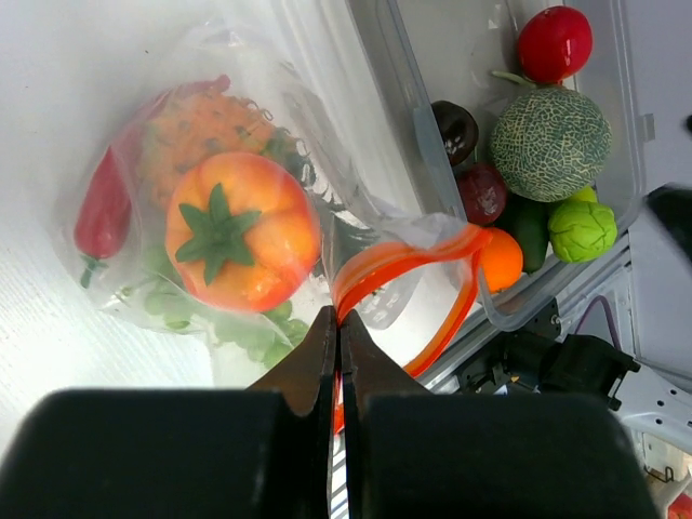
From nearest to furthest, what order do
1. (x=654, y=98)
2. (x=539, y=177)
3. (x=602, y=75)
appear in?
(x=539, y=177) < (x=602, y=75) < (x=654, y=98)

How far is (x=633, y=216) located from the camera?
0.554m

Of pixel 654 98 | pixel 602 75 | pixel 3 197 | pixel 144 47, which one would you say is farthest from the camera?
pixel 654 98

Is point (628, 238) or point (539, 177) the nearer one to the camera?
point (539, 177)

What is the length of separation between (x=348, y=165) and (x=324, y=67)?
0.301ft

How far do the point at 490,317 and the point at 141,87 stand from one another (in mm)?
372

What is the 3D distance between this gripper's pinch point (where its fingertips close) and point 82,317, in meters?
0.265

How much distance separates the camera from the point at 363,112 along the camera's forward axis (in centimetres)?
41.4

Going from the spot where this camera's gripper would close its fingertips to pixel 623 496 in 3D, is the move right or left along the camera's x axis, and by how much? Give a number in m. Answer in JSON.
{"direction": "right", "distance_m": 0.021}

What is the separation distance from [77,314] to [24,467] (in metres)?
0.342

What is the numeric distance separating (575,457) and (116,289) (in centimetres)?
34.1

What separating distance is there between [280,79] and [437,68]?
0.182 metres

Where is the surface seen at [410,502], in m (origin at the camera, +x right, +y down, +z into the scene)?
(0.004, 0.017, 0.029)

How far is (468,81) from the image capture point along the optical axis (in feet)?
1.556

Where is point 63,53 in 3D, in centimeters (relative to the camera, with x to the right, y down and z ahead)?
(-19.8, -14.6, 29.0)

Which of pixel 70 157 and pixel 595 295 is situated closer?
pixel 70 157

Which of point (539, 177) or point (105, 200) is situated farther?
point (539, 177)

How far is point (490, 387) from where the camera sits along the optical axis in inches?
22.27

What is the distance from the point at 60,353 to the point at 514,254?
1.394 ft

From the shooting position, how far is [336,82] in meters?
0.395

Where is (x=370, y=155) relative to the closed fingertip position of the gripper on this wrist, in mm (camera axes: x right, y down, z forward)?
(25, -129, 276)

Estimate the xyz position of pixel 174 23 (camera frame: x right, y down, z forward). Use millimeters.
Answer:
(-133, -185, 320)

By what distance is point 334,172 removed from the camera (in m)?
0.408

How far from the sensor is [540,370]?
0.519 m

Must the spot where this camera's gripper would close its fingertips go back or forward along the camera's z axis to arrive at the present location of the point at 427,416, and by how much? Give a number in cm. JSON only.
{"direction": "back", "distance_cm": 11.6}

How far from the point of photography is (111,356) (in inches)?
13.18

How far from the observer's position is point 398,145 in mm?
441
